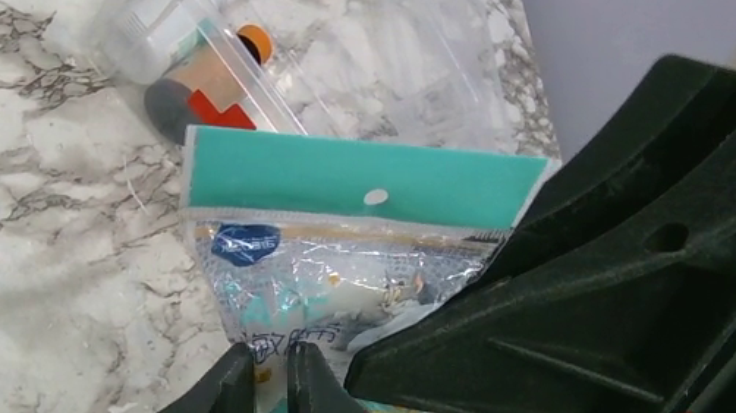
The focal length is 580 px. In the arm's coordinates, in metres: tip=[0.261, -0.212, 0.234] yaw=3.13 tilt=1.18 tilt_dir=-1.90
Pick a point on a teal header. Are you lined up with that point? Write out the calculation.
Teal header: pixel (367, 195)
Spot straight below the gripper: (46, 377)
Error right in the picture ≈ -0.003 m
Error up in the picture ≈ 0.031 m
Picture right, in the arm's axes = (cos(yaw), sin(yaw)) = (cos(3.13), sin(3.13)) = (-1.000, 0.012)
Picture up, in the arm's axes = (-sin(yaw), cos(yaw)) = (-0.012, -1.000)
Move = error right * picture right + error up * picture up = -0.003 * (-1.000, 0.012) + 0.031 * (-0.012, -1.000) = (0.003, -0.031) m
Goal = tip + move = (0.261, -0.212) + (0.003, -0.031) = (0.264, -0.243) m
Length of the move = sqrt(0.003^2 + (-0.031)^2) = 0.031 m
Lined up (within 0.02 m)? 0.031 >= 0.02, so no
